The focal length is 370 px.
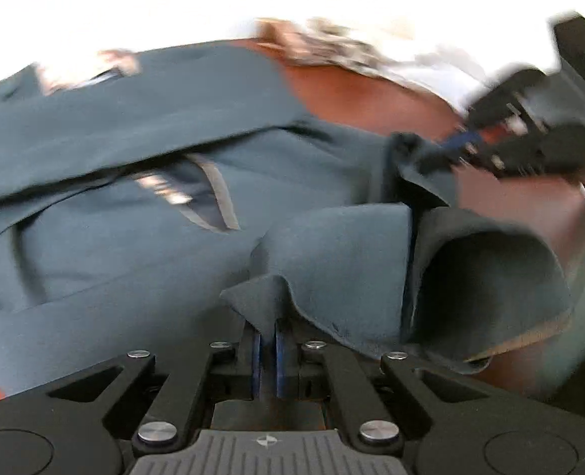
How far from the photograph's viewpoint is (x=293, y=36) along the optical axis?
0.659 meters

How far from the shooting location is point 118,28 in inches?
19.22

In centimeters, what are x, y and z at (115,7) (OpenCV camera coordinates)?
(-26.6, -35.5, 45.7)

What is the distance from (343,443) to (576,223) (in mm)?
688

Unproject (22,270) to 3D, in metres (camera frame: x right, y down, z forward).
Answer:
(-0.191, 0.024, 0.220)

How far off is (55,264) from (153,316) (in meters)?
0.094

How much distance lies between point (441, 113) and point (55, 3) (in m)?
0.699

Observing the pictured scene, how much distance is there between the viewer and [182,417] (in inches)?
2.56

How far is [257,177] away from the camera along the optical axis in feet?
1.170

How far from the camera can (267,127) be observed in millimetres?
391

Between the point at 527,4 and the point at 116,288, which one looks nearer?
the point at 116,288

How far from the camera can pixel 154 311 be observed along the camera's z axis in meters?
0.233

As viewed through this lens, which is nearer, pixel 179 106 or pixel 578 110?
pixel 578 110

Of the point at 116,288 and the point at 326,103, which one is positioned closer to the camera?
the point at 116,288

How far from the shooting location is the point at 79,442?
0.171 feet

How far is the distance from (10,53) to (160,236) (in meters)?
0.404

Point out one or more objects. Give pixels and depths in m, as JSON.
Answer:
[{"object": "dark blue garment", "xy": [122, 145], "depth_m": 0.301}]

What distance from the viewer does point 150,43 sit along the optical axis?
54.9cm
